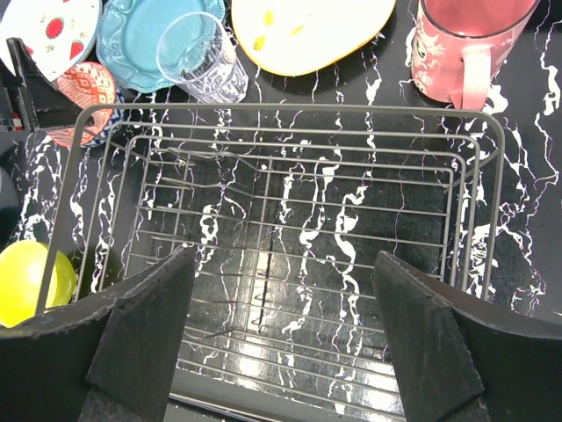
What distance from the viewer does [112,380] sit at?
0.081 meters

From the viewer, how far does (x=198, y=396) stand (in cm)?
40.7

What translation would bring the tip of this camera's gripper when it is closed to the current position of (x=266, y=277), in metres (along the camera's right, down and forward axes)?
(-0.019, 0.053, 0.252)

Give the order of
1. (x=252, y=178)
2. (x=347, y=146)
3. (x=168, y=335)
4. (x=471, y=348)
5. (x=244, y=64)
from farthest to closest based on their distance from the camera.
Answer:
1. (x=244, y=64)
2. (x=252, y=178)
3. (x=347, y=146)
4. (x=168, y=335)
5. (x=471, y=348)

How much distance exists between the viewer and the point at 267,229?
409 mm

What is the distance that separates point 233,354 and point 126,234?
21.7 cm

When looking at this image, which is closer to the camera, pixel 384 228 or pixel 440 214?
pixel 440 214

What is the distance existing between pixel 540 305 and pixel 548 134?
16.8 centimetres

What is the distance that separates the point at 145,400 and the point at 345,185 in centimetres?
32.3

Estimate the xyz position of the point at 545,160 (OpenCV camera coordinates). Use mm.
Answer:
(259, -54, 337)

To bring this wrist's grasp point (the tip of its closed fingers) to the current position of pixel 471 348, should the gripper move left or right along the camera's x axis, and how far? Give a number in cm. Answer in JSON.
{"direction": "right", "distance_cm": 4.0}

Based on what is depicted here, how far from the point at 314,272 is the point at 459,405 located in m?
0.312

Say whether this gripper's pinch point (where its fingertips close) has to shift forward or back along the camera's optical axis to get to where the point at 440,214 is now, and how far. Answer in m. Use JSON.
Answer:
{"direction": "forward", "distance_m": 0.185}

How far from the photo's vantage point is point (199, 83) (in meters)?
0.375

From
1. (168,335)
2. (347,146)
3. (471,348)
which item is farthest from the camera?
(347,146)

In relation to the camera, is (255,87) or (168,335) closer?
(168,335)

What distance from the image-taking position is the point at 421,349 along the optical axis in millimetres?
96

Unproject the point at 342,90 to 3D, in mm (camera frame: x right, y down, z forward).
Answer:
(68, -147, 407)

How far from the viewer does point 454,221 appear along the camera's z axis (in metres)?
0.352

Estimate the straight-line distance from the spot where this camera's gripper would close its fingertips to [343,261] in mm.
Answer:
241

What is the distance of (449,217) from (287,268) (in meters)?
0.179

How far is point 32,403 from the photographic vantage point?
59 mm

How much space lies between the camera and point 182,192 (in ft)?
1.450

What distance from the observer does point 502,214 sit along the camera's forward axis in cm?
34.1

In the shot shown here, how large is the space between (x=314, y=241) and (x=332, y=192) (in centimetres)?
5.9

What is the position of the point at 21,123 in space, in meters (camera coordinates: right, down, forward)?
(-0.305, -0.106, 0.394)

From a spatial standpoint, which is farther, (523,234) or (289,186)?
(289,186)
